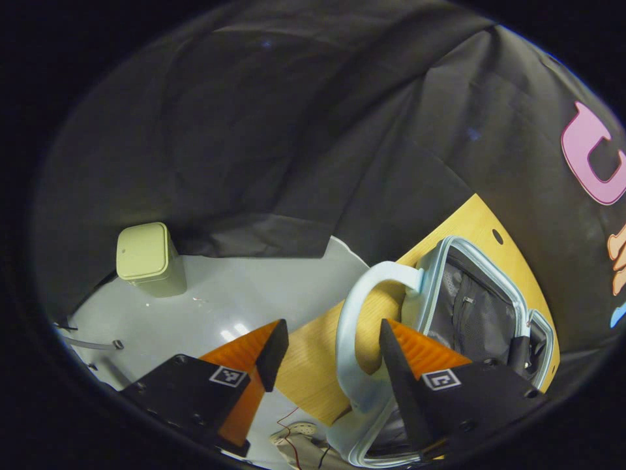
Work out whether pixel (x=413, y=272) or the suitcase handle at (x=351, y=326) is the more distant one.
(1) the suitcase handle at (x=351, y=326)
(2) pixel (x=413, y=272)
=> 2
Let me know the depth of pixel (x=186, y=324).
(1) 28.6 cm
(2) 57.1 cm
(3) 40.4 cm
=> 2
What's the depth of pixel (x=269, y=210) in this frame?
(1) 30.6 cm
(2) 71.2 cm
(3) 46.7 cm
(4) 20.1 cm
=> 2
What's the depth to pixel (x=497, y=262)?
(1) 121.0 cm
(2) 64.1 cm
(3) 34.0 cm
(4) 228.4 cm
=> 3
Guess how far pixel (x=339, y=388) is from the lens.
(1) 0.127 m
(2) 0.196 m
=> 1
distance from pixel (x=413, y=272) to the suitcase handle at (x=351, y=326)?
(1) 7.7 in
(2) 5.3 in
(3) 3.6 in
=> 3
